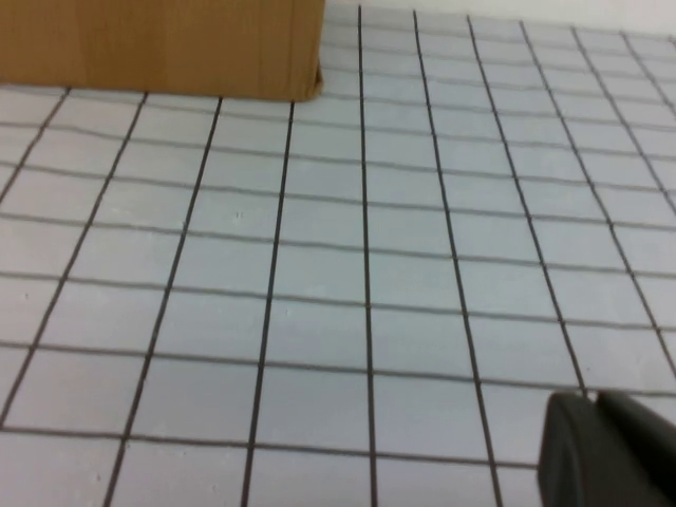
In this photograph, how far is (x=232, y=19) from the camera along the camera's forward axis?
38.1 cm

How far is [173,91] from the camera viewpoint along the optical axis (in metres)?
0.415

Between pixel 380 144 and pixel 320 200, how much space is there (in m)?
0.072

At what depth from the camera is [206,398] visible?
0.263 meters

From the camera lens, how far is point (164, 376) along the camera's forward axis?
26.8cm

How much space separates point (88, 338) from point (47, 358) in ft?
0.059

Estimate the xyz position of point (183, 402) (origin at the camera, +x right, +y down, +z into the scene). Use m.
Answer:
(-0.062, 0.055, 0.261)

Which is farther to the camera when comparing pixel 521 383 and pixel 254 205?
pixel 254 205

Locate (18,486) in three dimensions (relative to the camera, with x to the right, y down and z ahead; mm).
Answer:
(-113, 78, 229)

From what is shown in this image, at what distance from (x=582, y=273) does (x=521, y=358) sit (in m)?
0.076

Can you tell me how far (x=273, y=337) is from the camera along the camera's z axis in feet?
0.949

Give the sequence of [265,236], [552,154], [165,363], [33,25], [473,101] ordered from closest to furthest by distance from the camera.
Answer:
[165,363] → [265,236] → [33,25] → [552,154] → [473,101]

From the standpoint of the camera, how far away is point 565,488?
102mm

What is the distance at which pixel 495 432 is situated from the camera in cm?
26.8

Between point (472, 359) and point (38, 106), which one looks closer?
point (472, 359)

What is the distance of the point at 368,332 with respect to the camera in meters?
0.298

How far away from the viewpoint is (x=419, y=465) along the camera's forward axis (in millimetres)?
253

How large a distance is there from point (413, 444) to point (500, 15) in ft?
1.447

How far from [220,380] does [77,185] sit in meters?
0.150

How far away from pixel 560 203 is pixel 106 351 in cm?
26.8

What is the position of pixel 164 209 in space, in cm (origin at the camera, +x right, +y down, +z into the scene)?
(-9.1, -3.1, 34.2)

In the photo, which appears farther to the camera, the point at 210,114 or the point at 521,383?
the point at 210,114

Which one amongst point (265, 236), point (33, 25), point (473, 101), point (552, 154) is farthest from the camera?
point (473, 101)
